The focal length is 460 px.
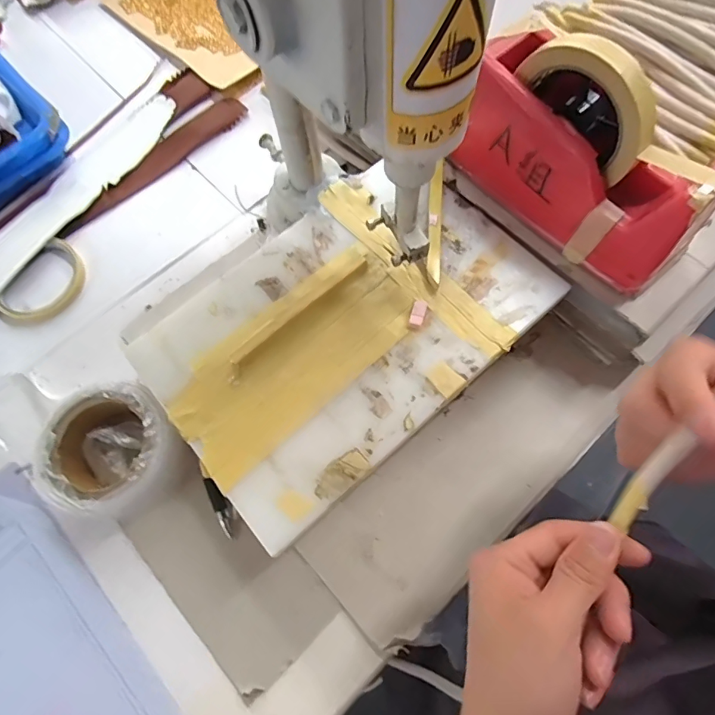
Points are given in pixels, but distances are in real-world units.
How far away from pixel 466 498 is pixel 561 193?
24.1 centimetres

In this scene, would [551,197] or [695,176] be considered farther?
[551,197]

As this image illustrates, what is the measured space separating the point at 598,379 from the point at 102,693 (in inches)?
17.88

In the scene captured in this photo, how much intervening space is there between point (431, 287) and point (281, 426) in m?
0.16

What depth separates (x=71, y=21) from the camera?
0.58m

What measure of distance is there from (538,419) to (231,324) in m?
0.27

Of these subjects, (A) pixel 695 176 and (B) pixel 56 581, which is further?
(B) pixel 56 581

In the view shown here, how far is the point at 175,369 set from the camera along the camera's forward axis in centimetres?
35.0

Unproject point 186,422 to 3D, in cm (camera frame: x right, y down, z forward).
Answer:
(-12.5, 4.8, 33.6)

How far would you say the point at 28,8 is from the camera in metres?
0.59

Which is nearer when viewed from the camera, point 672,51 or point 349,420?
point 349,420

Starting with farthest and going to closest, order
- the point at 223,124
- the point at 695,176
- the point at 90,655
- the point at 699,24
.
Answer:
the point at 223,124, the point at 699,24, the point at 90,655, the point at 695,176

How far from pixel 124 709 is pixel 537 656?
0.29 metres

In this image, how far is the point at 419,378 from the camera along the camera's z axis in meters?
0.34

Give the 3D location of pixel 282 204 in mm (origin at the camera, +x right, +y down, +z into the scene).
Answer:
(-69, -139, 418)

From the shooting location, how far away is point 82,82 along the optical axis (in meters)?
0.55

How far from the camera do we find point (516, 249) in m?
0.38

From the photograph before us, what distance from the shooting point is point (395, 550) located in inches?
13.98

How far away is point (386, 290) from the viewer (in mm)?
370

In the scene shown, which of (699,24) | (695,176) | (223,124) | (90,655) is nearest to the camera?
(695,176)

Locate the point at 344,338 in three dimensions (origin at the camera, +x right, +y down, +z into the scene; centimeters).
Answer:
(-1.0, -1.5, 35.8)

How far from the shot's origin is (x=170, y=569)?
0.36 metres

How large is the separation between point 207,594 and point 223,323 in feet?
0.69
